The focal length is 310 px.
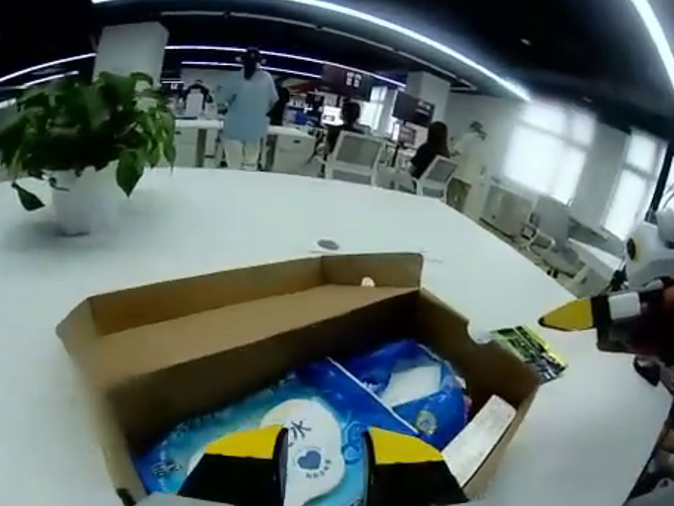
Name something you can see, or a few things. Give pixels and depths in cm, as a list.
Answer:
- box [283, 343]: 20.8 cm
- potted plant [83, 144]: 32.7 cm
- soft pack [312, 440]: 17.9 cm

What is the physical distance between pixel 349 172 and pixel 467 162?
1.50 meters

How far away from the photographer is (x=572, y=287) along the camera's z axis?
5.979 feet

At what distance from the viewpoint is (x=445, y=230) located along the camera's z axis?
86.0 centimetres

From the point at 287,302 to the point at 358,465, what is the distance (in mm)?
177

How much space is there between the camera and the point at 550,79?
10.713 feet

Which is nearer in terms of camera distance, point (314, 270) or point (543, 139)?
point (314, 270)

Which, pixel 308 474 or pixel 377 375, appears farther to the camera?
pixel 377 375

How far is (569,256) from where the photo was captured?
7.265ft

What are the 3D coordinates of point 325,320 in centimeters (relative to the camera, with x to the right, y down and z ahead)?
(-0.8, 5.0, 22.9)

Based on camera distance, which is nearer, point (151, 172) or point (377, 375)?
point (377, 375)

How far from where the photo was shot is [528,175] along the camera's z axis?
4.06 meters

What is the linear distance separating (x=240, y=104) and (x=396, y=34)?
9.410 ft

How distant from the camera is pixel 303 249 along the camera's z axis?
53.8 cm

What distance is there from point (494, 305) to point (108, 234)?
702 millimetres

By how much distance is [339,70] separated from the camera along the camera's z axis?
2.78 m

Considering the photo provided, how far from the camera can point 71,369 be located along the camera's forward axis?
7.96 inches

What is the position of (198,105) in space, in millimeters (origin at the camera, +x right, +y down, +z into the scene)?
(-2087, -2323, 4088)
